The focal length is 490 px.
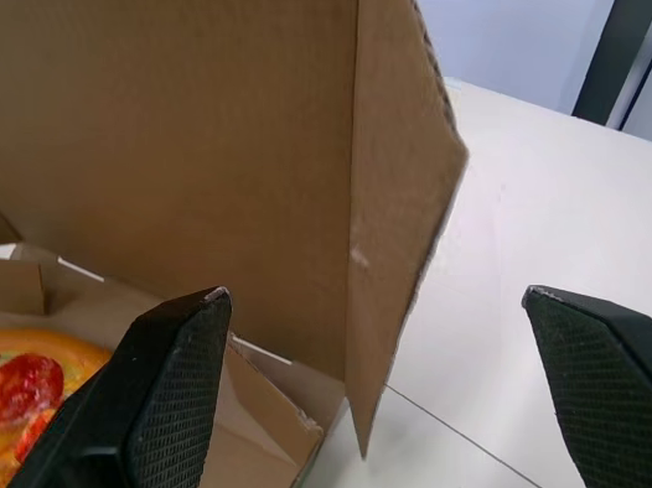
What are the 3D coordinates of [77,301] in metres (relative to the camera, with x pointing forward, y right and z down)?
(0.286, -0.145, 0.034)

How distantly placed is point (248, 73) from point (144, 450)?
8.5 centimetres

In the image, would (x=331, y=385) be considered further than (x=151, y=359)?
Yes

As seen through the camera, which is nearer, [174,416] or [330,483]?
[174,416]

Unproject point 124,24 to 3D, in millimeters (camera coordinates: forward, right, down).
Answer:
(121, -49, -54)

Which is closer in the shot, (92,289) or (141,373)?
(141,373)

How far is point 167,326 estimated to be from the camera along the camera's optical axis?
7.7 centimetres

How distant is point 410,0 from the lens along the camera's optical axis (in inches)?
2.77

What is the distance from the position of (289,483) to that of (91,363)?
0.115 meters

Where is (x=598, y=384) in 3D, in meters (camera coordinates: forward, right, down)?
(0.073, 0.043, 0.022)

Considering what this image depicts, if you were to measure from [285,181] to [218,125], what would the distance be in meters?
0.023

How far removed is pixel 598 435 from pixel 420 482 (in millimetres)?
159

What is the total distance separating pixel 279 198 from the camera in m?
0.144

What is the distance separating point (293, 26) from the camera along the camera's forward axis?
0.099 meters

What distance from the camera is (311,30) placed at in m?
0.097

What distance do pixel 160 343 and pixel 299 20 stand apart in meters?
0.066

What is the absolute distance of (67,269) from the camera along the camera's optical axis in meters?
0.301

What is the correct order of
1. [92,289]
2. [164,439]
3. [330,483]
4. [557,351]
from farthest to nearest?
[92,289] → [330,483] → [557,351] → [164,439]

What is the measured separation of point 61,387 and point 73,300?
2.76 inches

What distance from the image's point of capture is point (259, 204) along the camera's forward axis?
151mm

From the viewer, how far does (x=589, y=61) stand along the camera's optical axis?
0.604 metres

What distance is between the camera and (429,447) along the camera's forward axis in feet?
0.743

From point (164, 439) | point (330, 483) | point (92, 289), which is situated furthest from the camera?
point (92, 289)
